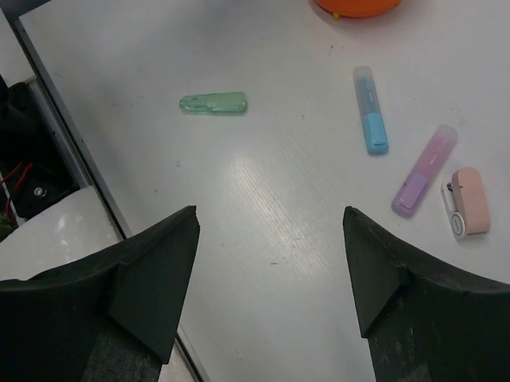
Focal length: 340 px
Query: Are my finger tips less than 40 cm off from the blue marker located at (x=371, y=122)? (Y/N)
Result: Y
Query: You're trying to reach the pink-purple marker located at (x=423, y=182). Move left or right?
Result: right
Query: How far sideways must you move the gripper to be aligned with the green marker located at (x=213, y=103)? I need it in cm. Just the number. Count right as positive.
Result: -8.3
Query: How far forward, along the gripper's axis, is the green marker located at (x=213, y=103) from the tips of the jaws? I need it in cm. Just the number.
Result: 25.8
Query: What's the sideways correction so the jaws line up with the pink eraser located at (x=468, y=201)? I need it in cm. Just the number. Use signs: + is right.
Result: +18.3
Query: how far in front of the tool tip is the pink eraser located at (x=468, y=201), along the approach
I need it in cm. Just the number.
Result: 10.6
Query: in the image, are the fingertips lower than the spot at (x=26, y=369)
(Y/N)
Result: N
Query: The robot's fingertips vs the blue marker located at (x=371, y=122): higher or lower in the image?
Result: lower
